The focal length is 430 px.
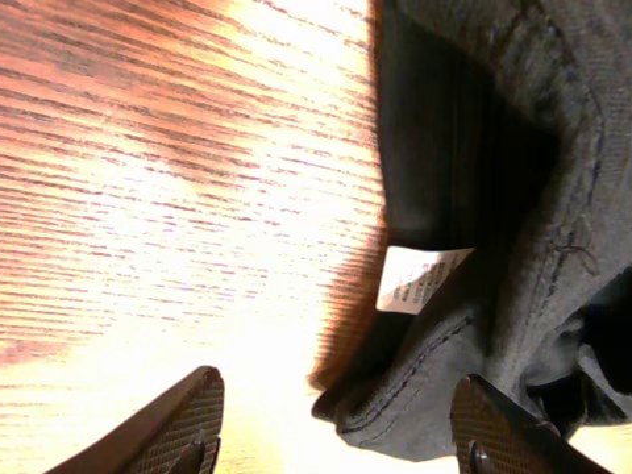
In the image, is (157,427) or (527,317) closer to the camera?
(157,427)

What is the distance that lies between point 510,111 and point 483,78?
10 mm

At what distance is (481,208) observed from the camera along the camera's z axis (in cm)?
11.2

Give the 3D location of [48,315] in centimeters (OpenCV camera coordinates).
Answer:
(-7.4, 2.2, 12.2)

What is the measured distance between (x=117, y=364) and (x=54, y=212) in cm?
6.0

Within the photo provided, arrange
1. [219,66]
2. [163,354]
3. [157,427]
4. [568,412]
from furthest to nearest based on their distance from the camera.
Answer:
[568,412]
[163,354]
[219,66]
[157,427]

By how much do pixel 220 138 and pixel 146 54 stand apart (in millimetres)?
22

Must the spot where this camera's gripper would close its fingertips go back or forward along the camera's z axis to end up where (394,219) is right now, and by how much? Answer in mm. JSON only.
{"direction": "forward", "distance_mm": 21}

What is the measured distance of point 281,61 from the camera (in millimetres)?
87

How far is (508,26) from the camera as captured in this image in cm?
8.3

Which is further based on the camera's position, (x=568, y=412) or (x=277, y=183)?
(x=568, y=412)

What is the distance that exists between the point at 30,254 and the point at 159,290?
0.104 feet

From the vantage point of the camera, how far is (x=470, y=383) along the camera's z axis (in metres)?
0.083

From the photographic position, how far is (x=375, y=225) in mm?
118

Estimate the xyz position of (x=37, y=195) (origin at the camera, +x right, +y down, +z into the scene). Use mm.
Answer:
(-62, -9, 99)

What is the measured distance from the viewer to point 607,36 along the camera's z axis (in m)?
0.084

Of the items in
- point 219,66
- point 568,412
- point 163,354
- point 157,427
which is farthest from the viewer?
point 568,412

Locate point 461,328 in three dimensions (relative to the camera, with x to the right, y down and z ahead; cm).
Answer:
(4.3, 2.7, 12.5)

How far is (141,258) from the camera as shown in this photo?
115 millimetres

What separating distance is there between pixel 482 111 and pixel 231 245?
2.80 inches

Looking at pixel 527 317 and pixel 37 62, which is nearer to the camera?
pixel 37 62

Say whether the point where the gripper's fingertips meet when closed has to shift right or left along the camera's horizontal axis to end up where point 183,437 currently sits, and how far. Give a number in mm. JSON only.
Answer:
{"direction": "left", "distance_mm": 27}

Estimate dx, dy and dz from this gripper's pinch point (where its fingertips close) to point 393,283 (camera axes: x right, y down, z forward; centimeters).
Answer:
(1.8, -2.0, 3.2)

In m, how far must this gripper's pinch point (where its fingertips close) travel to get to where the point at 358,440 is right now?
0.077

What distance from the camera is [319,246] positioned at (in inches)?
4.73

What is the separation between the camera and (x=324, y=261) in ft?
0.406
